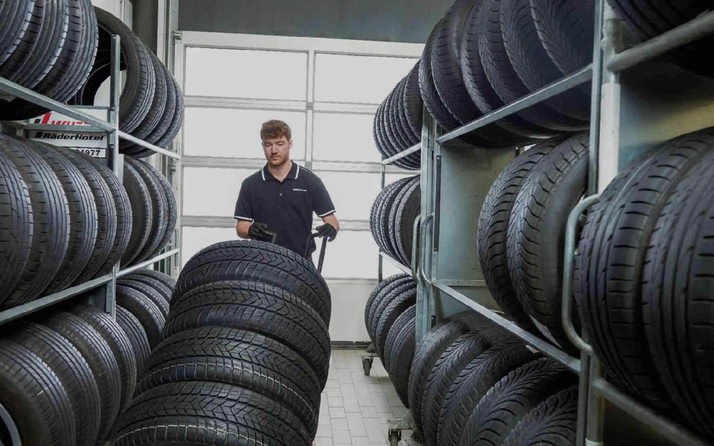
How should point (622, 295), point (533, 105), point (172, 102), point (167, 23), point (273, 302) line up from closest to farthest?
point (622, 295) < point (533, 105) < point (273, 302) < point (172, 102) < point (167, 23)

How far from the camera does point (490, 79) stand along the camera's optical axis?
96.0 inches

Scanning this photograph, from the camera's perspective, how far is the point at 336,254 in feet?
22.4

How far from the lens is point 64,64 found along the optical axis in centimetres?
282

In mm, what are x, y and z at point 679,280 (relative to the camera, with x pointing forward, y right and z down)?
(1162, 593, 106)

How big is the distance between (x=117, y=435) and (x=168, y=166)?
14.3 ft

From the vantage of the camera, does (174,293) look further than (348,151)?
No

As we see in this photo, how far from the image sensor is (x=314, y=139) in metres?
6.75

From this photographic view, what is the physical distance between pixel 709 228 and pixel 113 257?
3163 millimetres

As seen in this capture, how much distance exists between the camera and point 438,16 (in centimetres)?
671

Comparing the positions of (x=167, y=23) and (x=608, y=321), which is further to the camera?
(x=167, y=23)

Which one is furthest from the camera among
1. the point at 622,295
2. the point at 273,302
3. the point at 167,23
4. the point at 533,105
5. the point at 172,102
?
the point at 167,23

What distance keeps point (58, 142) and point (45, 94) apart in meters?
0.96

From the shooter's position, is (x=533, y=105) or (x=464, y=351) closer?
(x=533, y=105)

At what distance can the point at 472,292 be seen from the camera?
11.3 ft

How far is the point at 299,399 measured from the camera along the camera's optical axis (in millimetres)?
2504

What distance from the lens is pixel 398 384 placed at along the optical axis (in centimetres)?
399

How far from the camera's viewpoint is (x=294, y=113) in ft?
22.0

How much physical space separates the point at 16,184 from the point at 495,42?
1794 mm

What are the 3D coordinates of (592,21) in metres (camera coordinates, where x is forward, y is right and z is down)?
(1.84, 0.69, -0.59)

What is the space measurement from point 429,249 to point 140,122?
2.17 metres

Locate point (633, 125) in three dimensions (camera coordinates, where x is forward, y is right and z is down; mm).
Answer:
(1594, 698, -246)

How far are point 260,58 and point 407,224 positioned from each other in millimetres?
3230
